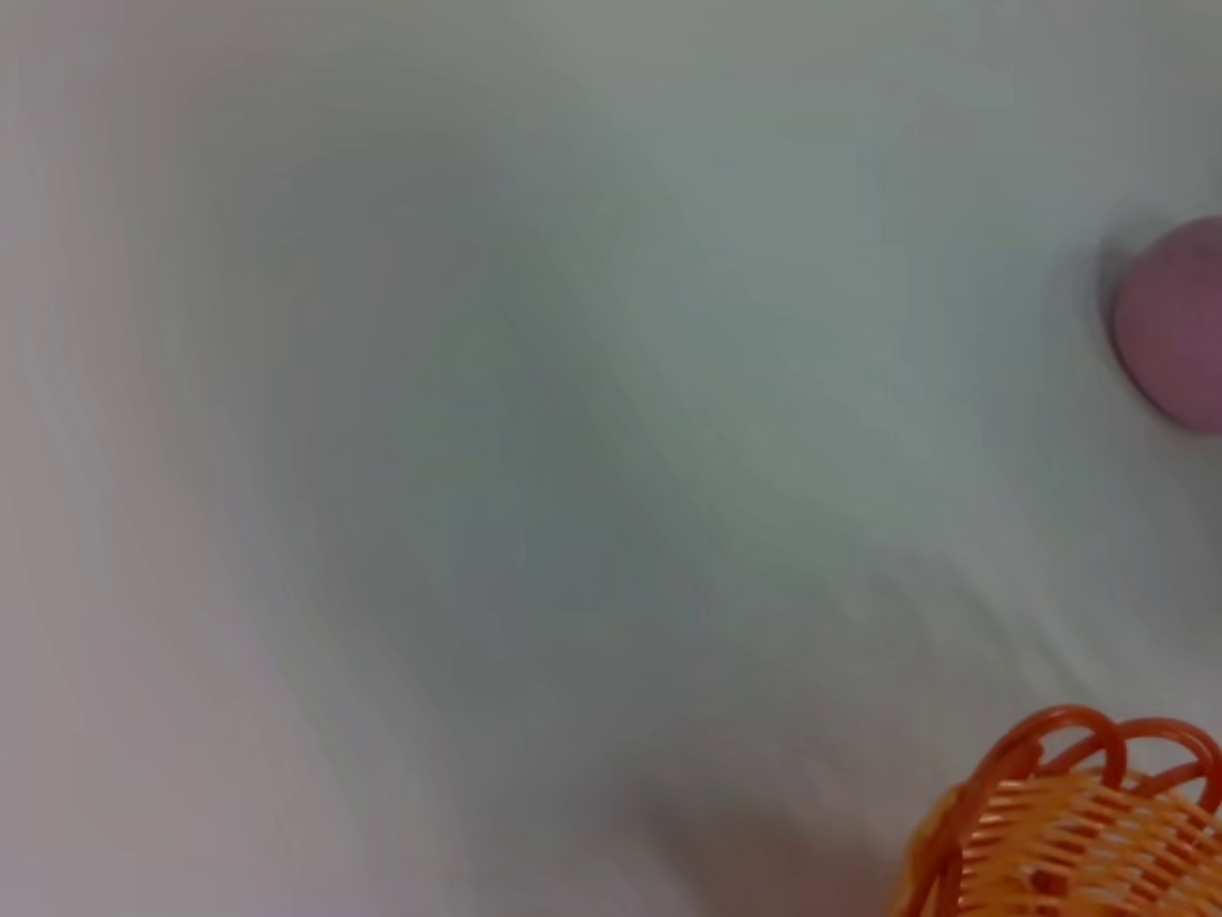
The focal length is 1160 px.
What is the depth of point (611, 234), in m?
0.272
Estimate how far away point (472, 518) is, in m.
0.230
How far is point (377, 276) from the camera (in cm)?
23.9
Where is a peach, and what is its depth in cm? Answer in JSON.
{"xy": [1180, 325], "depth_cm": 32.0}
